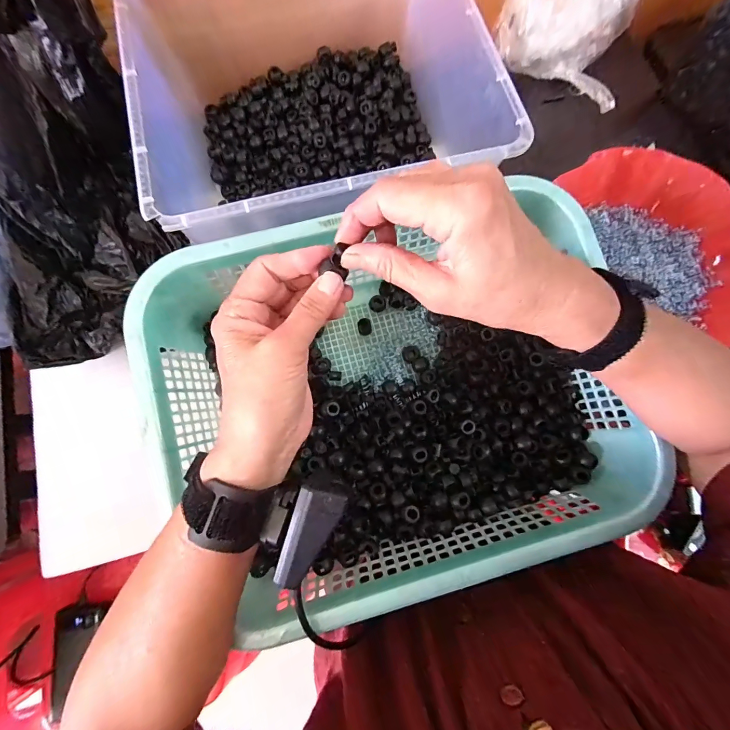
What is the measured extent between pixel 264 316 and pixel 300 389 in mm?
52

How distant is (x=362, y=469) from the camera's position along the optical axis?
0.32 meters

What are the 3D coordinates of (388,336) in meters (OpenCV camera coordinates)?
(0.025, -0.030, 0.369)

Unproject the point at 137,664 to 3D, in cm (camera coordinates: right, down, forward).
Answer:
(-12.8, 16.9, 19.6)

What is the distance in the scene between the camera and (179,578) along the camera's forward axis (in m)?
0.20

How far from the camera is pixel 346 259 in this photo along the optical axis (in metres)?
0.20

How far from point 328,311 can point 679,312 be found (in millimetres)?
388

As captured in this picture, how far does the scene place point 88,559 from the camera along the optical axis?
384 millimetres

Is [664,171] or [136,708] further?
[664,171]

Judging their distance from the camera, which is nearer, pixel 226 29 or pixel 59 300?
pixel 59 300

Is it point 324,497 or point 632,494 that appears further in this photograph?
point 632,494

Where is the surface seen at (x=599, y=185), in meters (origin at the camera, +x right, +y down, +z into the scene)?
(0.263, -0.202, 0.391)

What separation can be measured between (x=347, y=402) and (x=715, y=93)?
1.978 feet

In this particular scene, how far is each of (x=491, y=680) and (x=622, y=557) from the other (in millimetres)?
134

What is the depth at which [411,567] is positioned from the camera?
0.890 ft

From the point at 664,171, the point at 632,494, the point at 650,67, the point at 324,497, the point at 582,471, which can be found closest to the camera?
the point at 324,497

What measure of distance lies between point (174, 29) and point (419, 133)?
0.915ft

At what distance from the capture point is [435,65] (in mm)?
367

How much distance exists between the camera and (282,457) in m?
0.21

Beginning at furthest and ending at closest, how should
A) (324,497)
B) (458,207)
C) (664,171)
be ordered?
(664,171), (324,497), (458,207)

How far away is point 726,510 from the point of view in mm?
238

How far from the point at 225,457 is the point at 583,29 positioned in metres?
0.61

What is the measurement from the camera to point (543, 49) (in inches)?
16.90
